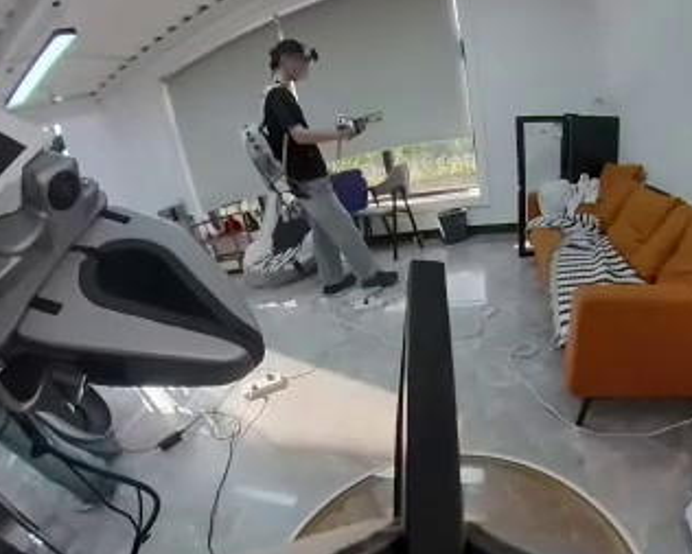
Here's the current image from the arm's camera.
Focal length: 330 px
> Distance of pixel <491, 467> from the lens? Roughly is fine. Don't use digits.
twenty inches
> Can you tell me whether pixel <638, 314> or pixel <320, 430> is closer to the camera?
pixel <638, 314>
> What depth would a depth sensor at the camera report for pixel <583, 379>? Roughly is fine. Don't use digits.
thirty-three inches
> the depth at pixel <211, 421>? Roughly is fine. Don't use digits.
sixty-six inches
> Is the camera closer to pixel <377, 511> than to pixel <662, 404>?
yes
